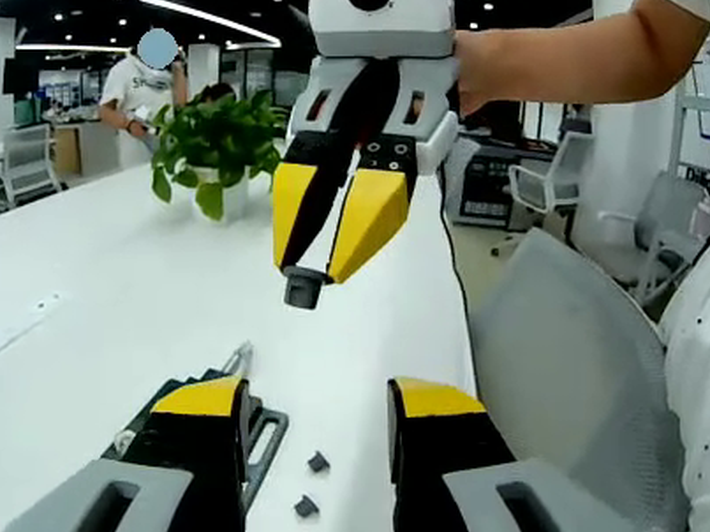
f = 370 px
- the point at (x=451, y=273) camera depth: 2 ft
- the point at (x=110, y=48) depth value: 14 ft
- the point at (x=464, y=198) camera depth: 10 ft
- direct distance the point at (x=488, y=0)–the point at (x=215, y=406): 19 ft
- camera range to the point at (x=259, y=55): 17 ft
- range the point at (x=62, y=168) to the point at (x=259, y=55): 11 ft
